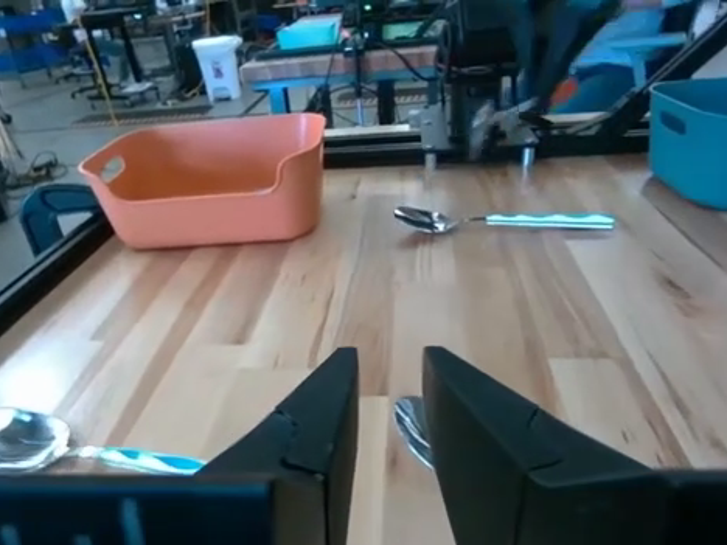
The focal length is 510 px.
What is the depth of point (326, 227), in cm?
45.7
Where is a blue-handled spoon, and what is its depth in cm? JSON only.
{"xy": [14, 441], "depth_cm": 24.4}
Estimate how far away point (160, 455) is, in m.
0.237
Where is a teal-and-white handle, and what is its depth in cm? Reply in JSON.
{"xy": [511, 219], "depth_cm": 42.2}
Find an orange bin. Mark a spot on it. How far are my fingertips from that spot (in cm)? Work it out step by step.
Where the fingertips would meet: at (395, 372), depth ≈ 11.0 cm
Orange bin: at (218, 170), depth ≈ 52.8 cm
Ahead = object depth - fingertip depth = 52.8 - 11.0 = 41.8 cm
Right of the fingertips ≈ -14.7 cm
Down from the fingertips ≈ -13.9 cm
Total distance = sqrt(ahead^2 + right^2 + down^2) = sqrt(41.8^2 + (-14.7)^2 + (-13.9)^2) = 46.4 cm
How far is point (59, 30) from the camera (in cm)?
471.1
